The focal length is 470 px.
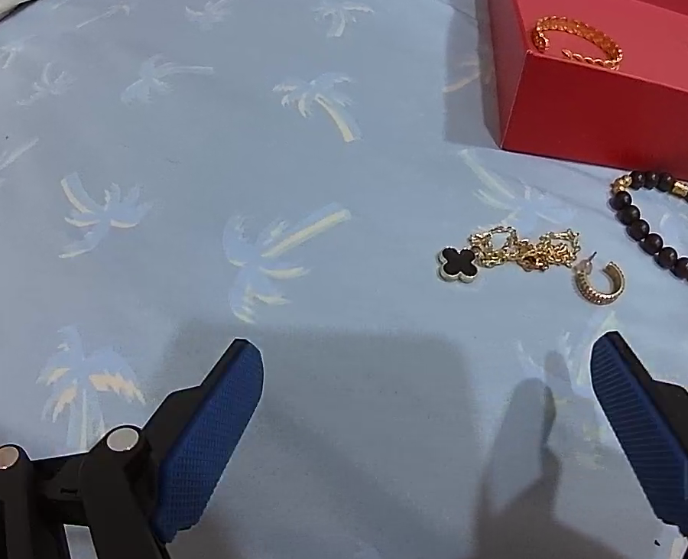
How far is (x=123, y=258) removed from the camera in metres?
0.158

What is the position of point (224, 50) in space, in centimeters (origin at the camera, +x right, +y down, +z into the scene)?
(-7.1, -12.3, 23.4)

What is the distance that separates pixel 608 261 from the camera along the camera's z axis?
6.04 inches

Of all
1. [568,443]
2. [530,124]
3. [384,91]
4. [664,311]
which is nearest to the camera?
[568,443]

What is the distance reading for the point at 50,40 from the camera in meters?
0.257

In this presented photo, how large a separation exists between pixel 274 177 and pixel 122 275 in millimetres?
69

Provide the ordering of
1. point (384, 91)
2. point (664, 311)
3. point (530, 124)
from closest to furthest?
point (664, 311) → point (530, 124) → point (384, 91)

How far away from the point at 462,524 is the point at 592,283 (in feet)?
0.307

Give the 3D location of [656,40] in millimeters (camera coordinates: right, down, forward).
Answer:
(224, -170, 253)

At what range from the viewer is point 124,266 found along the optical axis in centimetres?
15.6

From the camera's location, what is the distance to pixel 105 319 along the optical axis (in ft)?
0.473

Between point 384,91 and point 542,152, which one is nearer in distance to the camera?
point 542,152

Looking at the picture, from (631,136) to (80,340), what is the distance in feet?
0.735

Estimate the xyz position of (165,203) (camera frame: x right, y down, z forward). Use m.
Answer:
(-0.070, -0.027, 0.172)

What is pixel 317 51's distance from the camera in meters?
0.232

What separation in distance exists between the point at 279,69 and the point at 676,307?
21.1cm

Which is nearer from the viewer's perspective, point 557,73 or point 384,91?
point 557,73

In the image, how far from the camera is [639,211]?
0.167 m

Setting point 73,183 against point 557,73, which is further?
point 73,183

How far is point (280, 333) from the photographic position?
0.142 metres

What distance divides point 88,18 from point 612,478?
0.395 m

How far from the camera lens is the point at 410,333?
0.142 metres

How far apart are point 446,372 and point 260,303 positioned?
0.200ft
